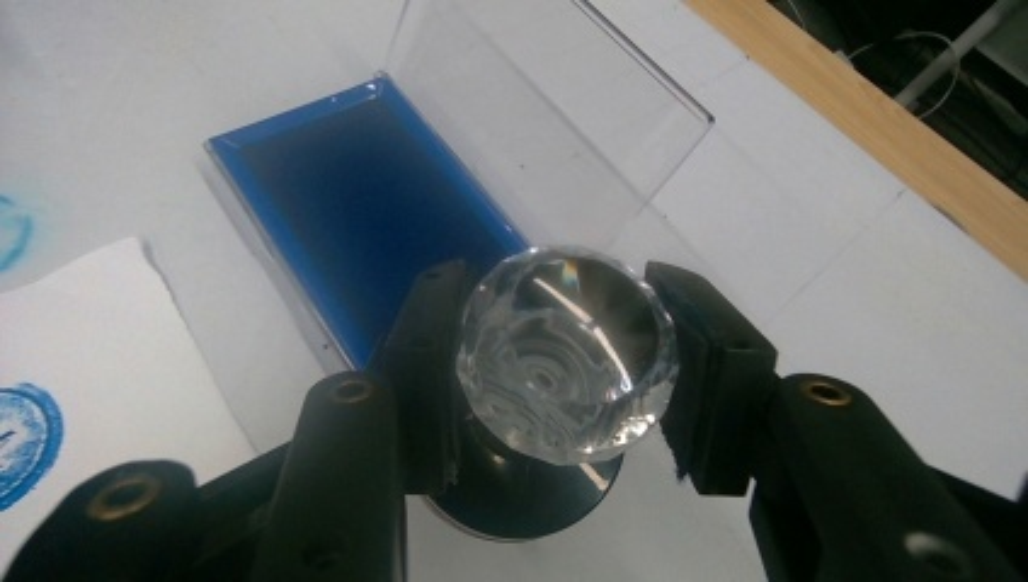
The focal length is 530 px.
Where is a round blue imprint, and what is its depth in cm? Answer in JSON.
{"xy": [30, 413], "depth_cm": 17.2}
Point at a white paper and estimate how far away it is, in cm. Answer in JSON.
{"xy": [98, 345], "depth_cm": 18.6}
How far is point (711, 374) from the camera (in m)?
0.076
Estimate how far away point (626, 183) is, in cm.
26.3
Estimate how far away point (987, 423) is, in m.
0.235
